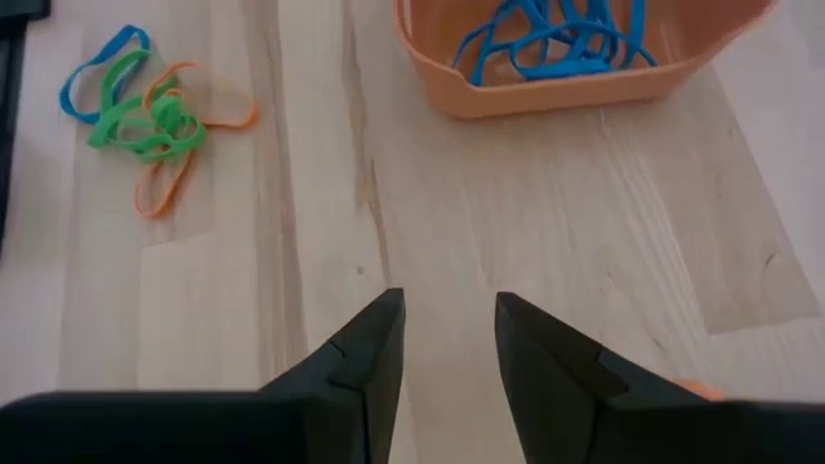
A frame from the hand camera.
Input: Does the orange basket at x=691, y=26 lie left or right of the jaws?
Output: Right
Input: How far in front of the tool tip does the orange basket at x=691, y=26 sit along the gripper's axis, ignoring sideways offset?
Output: Approximately 143 mm
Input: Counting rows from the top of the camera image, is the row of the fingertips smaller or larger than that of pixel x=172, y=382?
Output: Smaller
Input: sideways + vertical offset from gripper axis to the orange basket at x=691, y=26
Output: 133 mm right, 82 mm up
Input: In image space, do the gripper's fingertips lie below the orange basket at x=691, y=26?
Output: Yes
